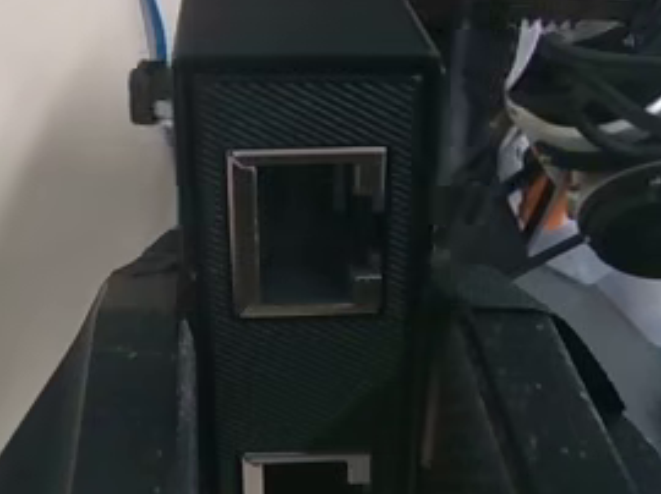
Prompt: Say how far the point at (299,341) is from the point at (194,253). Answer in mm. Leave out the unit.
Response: 11

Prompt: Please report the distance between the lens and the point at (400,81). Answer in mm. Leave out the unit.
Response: 76

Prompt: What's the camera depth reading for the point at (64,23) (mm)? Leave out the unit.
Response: 405

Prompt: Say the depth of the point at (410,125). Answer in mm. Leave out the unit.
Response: 77

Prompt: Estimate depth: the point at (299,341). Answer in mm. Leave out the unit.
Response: 81

